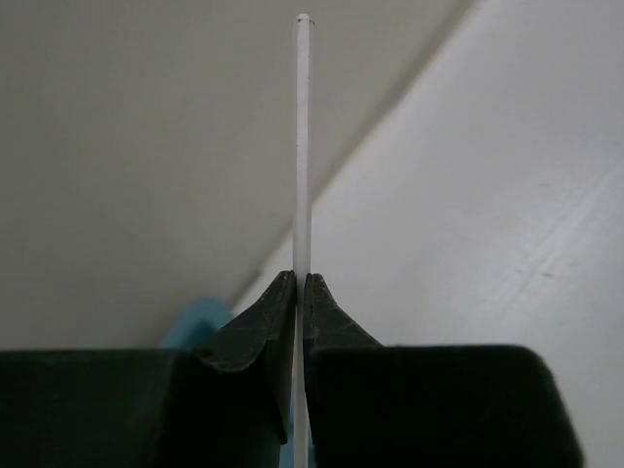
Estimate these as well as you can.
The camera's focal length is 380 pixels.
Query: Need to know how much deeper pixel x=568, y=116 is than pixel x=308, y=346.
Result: The gap is 24.8 cm.
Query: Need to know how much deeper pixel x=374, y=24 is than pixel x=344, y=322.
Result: The gap is 23.3 cm.
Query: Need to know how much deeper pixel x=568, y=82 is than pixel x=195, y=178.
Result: The gap is 4.9 cm.
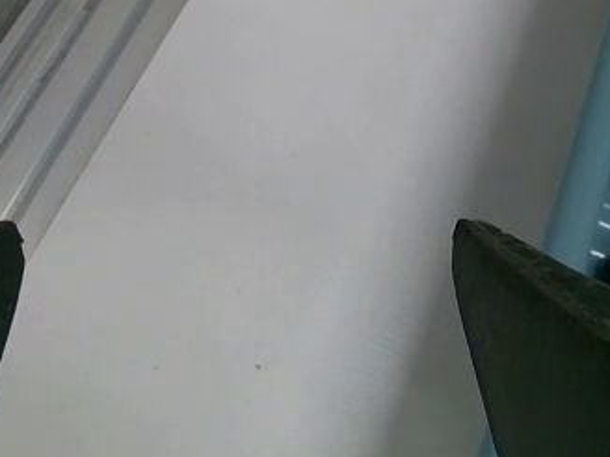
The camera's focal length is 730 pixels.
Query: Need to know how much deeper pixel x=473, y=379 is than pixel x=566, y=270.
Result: The gap is 27.2 cm.
